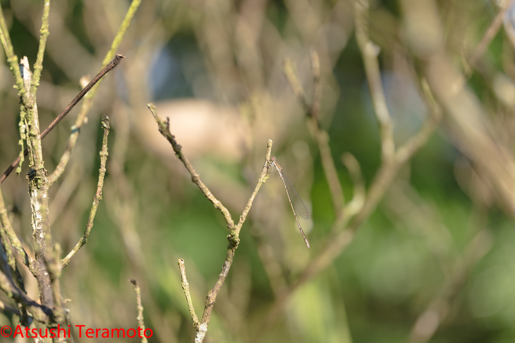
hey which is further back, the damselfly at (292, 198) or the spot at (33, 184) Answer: The damselfly at (292, 198) lies farther out.
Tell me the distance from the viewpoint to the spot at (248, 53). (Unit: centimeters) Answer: Maybe 23.2 centimeters.
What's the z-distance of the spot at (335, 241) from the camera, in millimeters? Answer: Roughly 162 millimeters.
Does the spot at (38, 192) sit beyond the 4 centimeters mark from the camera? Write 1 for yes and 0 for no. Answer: 1
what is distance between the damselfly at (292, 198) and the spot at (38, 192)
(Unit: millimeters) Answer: Roughly 106 millimeters in a straight line.
